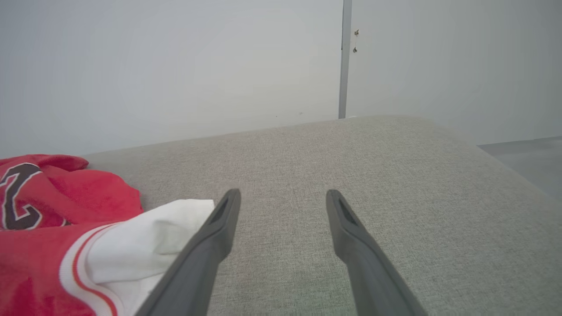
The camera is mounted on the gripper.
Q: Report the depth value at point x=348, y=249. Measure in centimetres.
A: 7.9 centimetres
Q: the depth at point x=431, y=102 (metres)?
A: 0.635 metres
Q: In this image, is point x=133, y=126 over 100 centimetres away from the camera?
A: no
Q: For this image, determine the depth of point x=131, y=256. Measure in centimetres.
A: 14.0 centimetres
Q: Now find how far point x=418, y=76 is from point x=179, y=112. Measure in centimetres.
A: 63.4 centimetres
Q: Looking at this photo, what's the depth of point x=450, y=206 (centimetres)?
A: 20.6 centimetres
